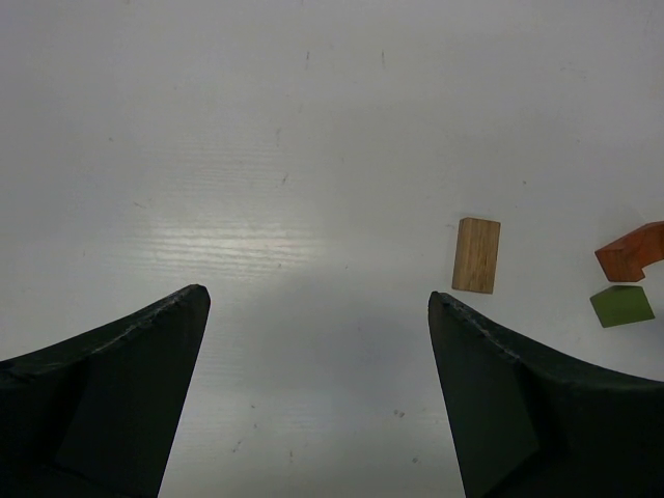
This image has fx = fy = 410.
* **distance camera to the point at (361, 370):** 0.33 metres.
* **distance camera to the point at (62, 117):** 0.32 metres.
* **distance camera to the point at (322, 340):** 0.33 metres.
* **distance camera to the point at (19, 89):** 0.32 metres.
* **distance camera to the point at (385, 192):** 0.34 metres.
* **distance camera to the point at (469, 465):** 0.11 metres.
